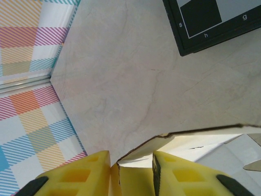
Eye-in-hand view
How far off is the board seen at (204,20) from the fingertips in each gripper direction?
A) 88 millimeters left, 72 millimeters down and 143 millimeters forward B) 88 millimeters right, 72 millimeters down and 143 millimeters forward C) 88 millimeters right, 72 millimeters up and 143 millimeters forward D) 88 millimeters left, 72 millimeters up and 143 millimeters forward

C

